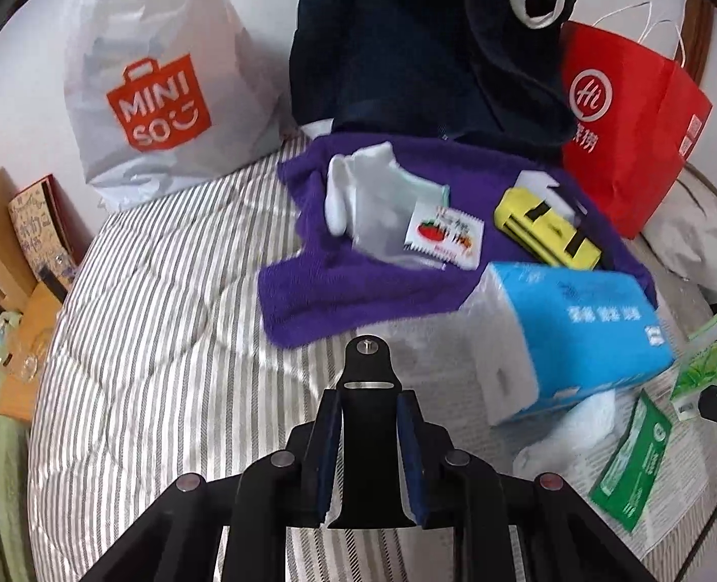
(1) Estimate how far the point at <328, 302> lies from the striped bed at <170, 323> in the physical scene.
Solution: 4.7in
(2) Give me the range from the camera to the point at <230, 272>.
Solution: 9.0in
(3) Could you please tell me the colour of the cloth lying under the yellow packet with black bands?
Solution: The cloth is purple.
(4) From where this photo was taken, how far away is the striped bed at <170, 323>?
Solution: 7.7in
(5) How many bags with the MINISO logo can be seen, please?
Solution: There is one bag with the MINISO logo.
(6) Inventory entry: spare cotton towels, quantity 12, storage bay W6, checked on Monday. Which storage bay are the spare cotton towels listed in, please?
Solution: The spare cotton towels are listed in storage bay W6.
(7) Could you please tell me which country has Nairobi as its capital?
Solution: Nairobi is the capital of Kenya.
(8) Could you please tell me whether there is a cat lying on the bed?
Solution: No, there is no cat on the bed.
